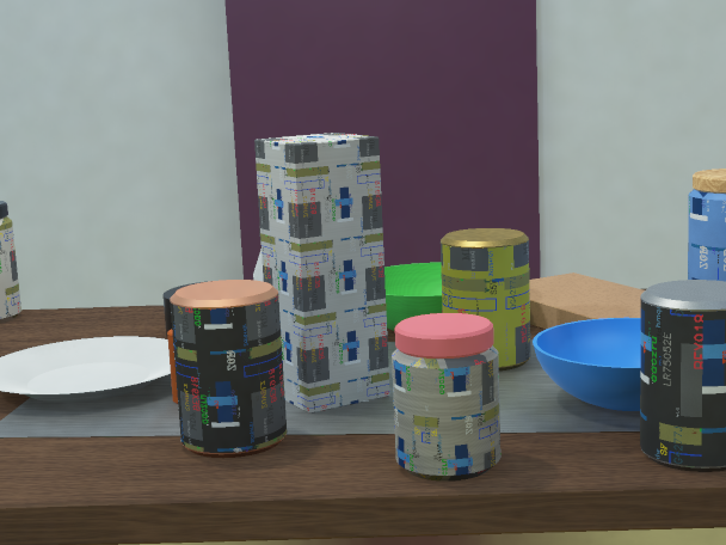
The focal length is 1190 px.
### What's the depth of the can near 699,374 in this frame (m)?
approximately 0.73 metres

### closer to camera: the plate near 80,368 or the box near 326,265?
the box

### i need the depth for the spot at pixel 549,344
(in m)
approximately 0.93 metres

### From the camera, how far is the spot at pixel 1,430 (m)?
approximately 0.89 metres

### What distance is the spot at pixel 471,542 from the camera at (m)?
approximately 2.21 metres

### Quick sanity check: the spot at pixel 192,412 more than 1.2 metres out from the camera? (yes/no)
no

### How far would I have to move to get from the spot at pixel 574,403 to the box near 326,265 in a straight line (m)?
approximately 0.21 metres

